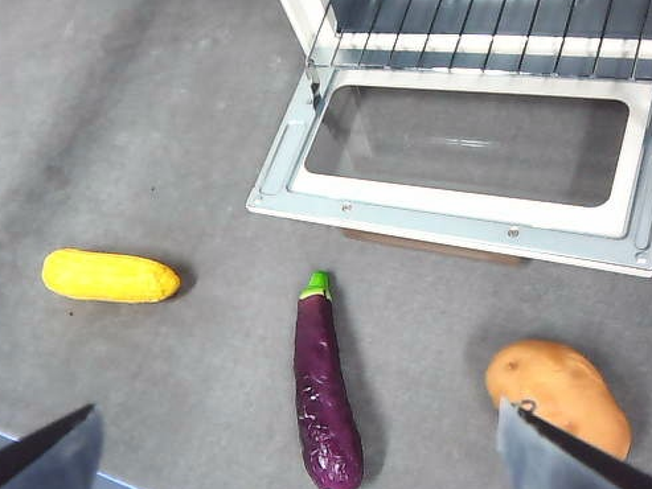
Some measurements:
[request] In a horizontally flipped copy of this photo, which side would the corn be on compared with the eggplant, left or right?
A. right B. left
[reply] A
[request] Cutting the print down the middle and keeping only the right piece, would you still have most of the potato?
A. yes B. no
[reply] A
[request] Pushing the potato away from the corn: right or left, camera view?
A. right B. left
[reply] A
